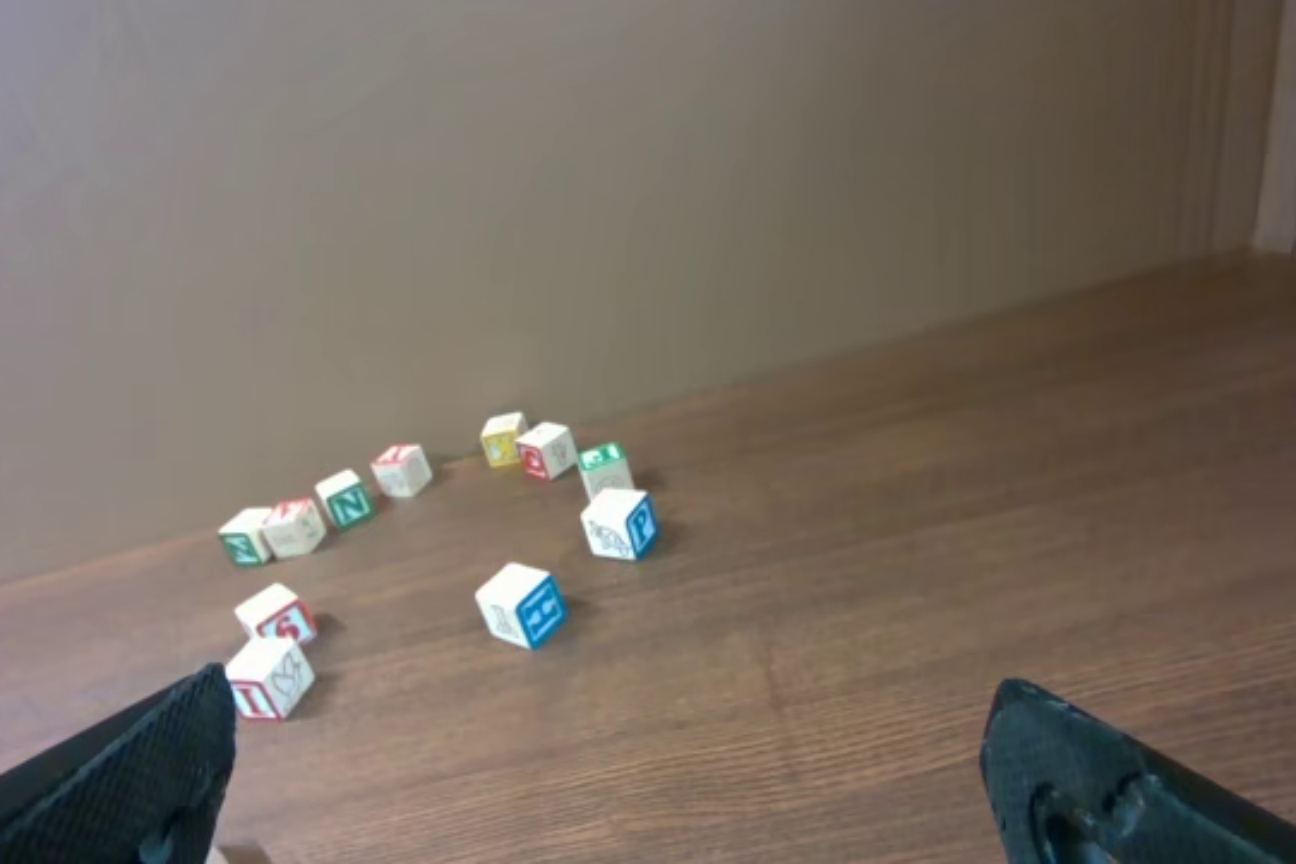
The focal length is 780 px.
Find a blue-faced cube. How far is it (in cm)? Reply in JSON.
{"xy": [524, 610], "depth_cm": 39.3}
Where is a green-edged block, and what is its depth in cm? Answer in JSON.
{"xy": [346, 502], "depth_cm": 57.8}
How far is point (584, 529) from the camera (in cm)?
45.5
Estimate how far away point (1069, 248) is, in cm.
61.0
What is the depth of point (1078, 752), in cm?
7.6
